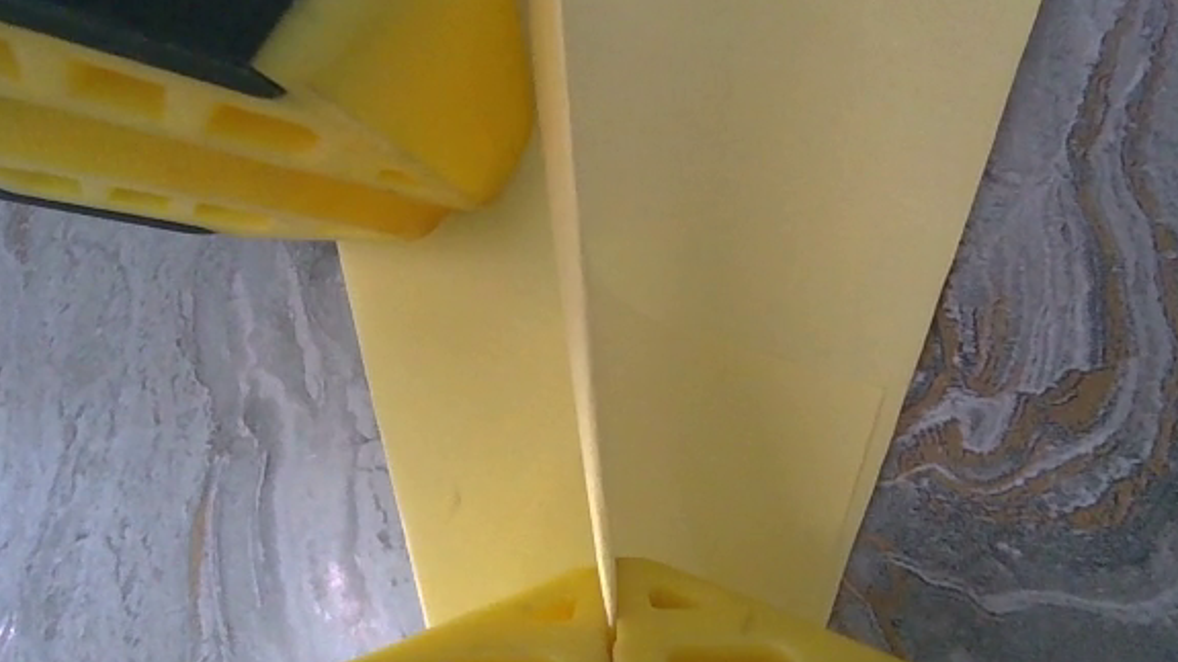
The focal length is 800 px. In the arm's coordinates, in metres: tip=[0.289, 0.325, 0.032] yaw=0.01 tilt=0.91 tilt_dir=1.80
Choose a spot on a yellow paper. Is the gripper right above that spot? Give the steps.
Yellow paper: pixel (781, 3)
Going straight down, the gripper lands at: (642, 610)
Error right in the image ≈ 0.029 m
Error up in the image ≈ 0.090 m
Image right, in the arm's axes = (cos(yaw), sin(yaw)) = (cos(0.01), sin(0.01)) = (1.000, 0.010)
Image up, in the arm's axes = (-sin(yaw), cos(yaw)) = (-0.010, 1.000)
Move = error right × image right + error up × image up = 0.029 × (1.000, 0.010) + 0.090 × (-0.010, 1.000) = (0.028, 0.090) m
New position = tip + move = (0.289, 0.325) + (0.028, 0.090) = (0.317, 0.415) m
Length of the move = √(0.028² + 0.090²) = 0.094 m
Lined up (within 0.02 m)? 0.094 ≥ 0.02, so no
